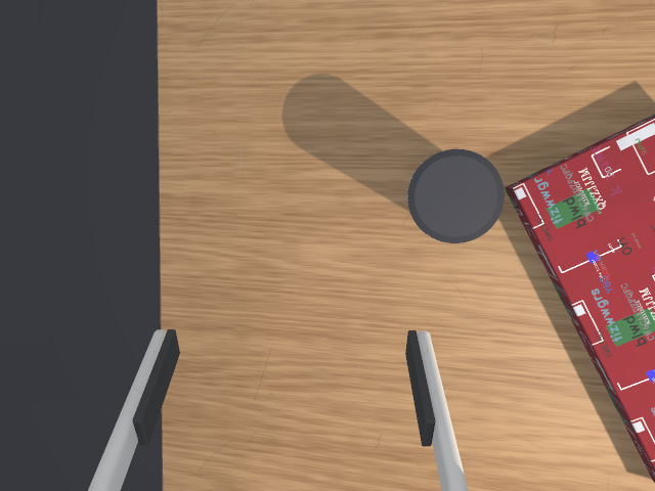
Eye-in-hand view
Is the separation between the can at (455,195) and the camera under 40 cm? yep
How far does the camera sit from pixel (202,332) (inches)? Roughly 18.6 in from the viewpoint.
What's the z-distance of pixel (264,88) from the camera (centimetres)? Its depth is about 43.8 cm.
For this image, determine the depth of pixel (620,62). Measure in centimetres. 38.4 cm or so.
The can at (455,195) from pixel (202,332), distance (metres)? 0.283 m or so.
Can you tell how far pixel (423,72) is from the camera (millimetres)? Estimated at 412 mm.
